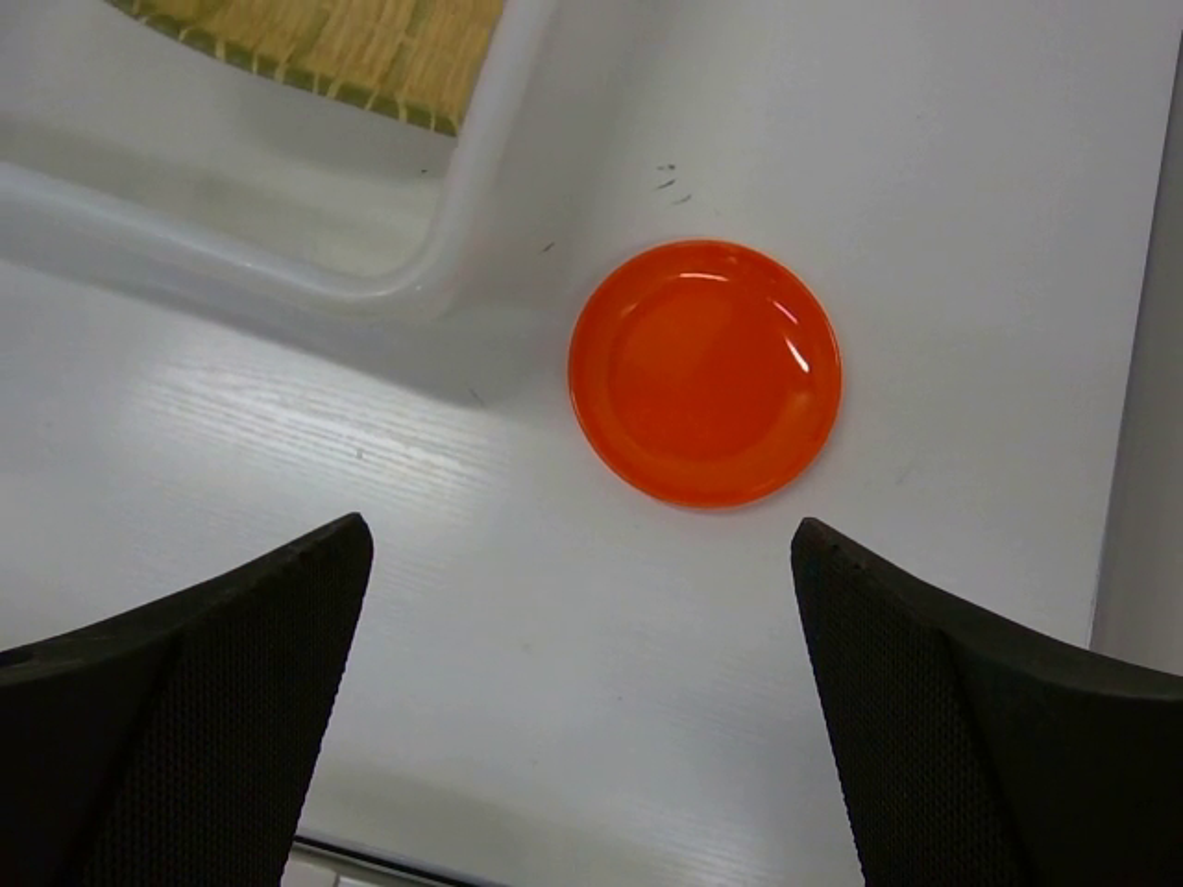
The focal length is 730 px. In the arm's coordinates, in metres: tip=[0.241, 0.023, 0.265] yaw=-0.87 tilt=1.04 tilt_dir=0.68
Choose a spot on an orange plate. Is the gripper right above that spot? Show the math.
Orange plate: at (705, 370)
Going straight down, the gripper lands at: (590, 552)
Offset right in the image ≈ 0.064 m
Offset up in the image ≈ 0.101 m
Image right, in the arm's axes = (cos(yaw), sin(yaw)) = (cos(-0.87), sin(-0.87)) = (0.645, -0.764)
Image up, in the arm's axes = (-sin(yaw), cos(yaw)) = (0.764, 0.645)
Move = offset right × image right + offset up × image up = 0.064 × (0.645, -0.764) + 0.101 × (0.764, 0.645) = (0.118, 0.016) m
New position = tip + move = (0.241, 0.023) + (0.118, 0.016) = (0.359, 0.039) m
Length of the move = √(0.118² + 0.016²) = 0.119 m
Lined up (within 0.02 m)? 0.119 ≥ 0.02, so no
